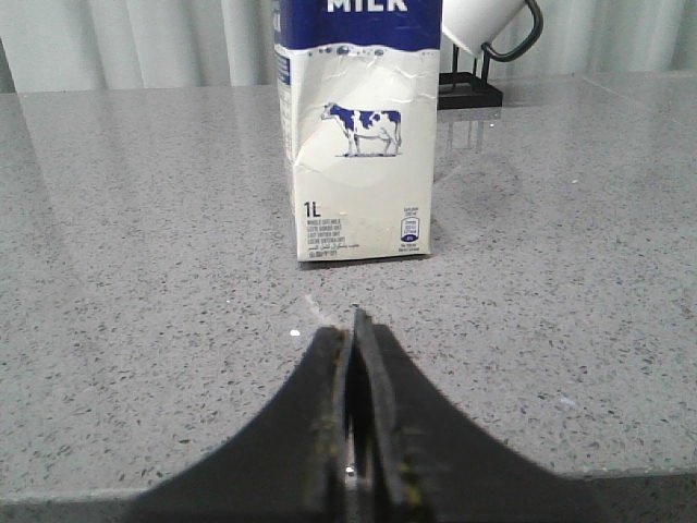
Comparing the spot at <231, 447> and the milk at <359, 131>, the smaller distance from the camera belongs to the spot at <231, 447>.
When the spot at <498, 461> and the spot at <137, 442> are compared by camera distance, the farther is the spot at <137, 442>.
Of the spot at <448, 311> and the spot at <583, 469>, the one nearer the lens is the spot at <583, 469>.
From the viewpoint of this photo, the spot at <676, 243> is 303 mm away.
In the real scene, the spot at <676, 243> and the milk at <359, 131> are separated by 193 mm, point to point.
